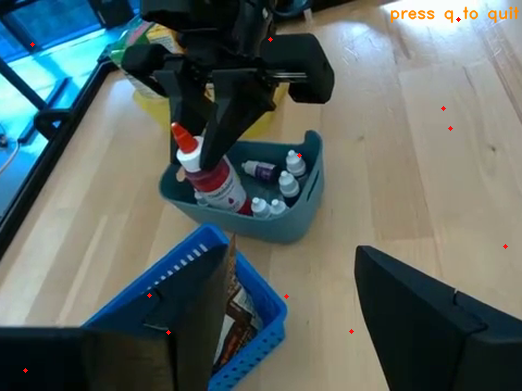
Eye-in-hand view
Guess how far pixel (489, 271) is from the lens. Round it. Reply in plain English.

The depth is 26 cm.

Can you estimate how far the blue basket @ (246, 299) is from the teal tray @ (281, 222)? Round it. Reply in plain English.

About 7 cm, straight-line.

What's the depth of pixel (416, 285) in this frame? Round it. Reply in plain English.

Roughly 8 cm.

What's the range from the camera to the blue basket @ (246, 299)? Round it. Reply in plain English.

The depth is 26 cm.

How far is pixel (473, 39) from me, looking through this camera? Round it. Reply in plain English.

42 cm from the camera.

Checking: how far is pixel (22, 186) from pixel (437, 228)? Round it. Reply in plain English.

They're about 56 cm apart.

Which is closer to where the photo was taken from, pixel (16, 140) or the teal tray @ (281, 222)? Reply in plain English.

The teal tray @ (281, 222), it seems.

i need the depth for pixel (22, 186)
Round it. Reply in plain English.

Somewhere near 52 cm.

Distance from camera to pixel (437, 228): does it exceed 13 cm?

yep

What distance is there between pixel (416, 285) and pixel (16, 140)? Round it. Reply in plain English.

Close to 334 cm.

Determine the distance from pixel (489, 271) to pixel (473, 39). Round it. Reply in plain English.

It's about 30 cm.

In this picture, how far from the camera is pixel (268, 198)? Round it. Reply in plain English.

It's about 37 cm away.

